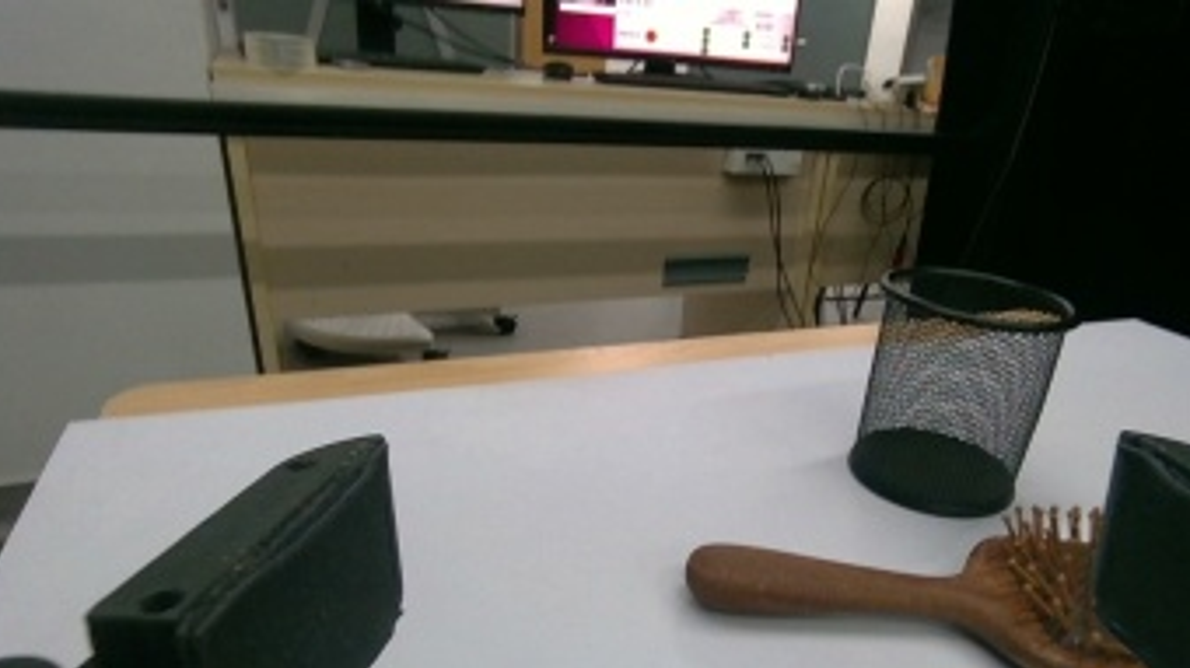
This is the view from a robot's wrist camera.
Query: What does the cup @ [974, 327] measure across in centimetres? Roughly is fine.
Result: 8 centimetres
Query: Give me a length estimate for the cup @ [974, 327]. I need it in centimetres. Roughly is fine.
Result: 12 centimetres
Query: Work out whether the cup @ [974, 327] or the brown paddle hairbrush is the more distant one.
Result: The cup
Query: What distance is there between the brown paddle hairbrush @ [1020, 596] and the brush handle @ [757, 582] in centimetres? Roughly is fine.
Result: 10 centimetres
